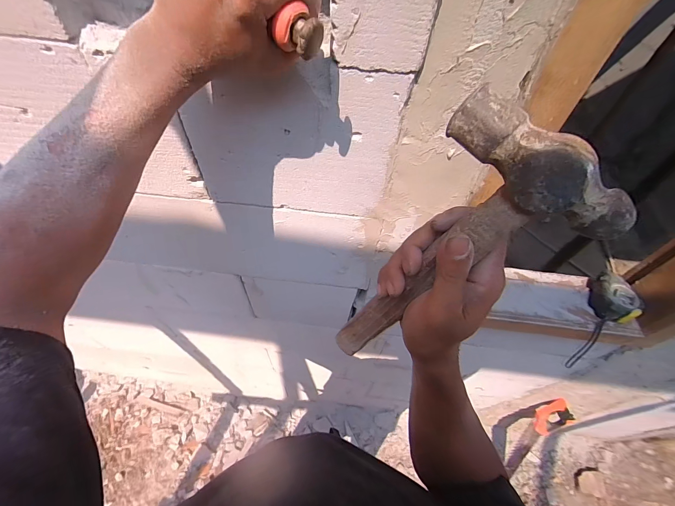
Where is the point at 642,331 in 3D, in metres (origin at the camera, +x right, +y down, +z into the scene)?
(0.557, 0.144, 0.575)

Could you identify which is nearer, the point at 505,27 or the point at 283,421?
the point at 505,27

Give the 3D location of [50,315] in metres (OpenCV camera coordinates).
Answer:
(-0.219, 0.048, 0.240)

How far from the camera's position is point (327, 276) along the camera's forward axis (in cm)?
58.1

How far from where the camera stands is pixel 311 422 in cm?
129.1

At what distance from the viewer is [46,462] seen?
0.593 feet

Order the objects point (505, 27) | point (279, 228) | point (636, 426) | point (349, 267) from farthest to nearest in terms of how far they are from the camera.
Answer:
point (636, 426)
point (349, 267)
point (279, 228)
point (505, 27)

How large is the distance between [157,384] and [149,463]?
0.288 meters

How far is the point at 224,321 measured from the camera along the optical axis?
814mm

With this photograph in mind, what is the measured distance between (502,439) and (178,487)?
1266 mm

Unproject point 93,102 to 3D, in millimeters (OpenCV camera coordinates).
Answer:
(-174, -108, 224)

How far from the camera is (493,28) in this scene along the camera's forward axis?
262 mm

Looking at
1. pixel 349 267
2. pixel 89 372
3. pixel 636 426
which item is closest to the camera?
pixel 349 267

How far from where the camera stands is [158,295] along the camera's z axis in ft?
2.334

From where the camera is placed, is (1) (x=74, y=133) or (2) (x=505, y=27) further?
(2) (x=505, y=27)

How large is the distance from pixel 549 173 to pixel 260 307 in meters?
0.643

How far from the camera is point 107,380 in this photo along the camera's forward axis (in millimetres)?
1361

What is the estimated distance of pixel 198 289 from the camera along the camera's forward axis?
2.211 feet

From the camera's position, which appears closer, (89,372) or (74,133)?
(74,133)

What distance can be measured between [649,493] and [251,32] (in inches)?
73.06

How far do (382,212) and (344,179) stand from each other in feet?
0.252

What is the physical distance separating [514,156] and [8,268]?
0.323 meters

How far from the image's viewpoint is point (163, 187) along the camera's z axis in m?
0.440
